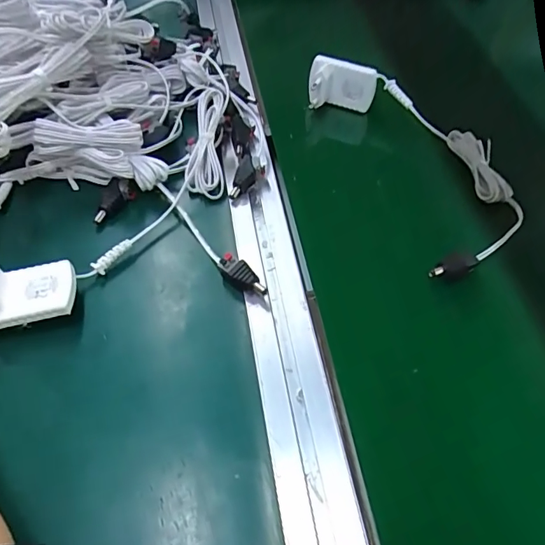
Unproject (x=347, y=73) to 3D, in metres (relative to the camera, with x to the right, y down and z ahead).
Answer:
(0.067, -0.179, 0.429)

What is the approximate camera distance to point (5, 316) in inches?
11.30

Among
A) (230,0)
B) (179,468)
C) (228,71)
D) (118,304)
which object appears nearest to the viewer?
(179,468)

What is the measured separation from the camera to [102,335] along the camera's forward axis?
0.30m

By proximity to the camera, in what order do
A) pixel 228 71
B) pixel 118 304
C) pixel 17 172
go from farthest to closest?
pixel 228 71 → pixel 17 172 → pixel 118 304

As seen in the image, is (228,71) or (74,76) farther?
(228,71)

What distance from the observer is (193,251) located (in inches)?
13.41

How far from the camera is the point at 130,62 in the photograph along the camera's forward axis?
1.293 ft

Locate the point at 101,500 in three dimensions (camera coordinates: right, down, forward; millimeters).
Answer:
(-89, 119, 250)

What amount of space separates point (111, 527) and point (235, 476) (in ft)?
0.22

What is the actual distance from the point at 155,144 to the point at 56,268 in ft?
0.41

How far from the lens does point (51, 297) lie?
0.29 meters

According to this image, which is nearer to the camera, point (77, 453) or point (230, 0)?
point (77, 453)

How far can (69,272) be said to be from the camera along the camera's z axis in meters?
0.30

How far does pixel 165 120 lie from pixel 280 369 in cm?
22.3

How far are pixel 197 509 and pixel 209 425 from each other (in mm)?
42

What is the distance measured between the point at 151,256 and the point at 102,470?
0.480ft

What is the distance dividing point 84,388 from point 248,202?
0.18 m

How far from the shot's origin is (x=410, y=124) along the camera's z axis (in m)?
0.47

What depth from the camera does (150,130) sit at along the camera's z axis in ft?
1.25

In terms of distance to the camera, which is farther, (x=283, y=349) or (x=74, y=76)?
(x=74, y=76)

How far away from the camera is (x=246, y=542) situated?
0.23 meters

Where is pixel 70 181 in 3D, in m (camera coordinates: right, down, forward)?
(-0.160, -0.072, 0.379)
